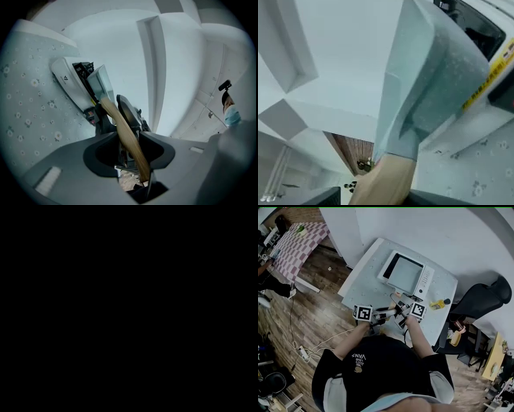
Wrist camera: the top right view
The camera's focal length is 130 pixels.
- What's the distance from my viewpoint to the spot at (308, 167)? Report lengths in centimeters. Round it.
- 362 cm
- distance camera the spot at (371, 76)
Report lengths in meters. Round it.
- 0.67 m
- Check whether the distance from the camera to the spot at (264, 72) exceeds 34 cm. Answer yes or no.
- Yes
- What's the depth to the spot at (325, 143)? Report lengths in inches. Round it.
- 51 in
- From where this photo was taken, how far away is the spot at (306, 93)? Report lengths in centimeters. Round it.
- 62 cm
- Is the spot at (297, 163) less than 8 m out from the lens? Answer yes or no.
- Yes
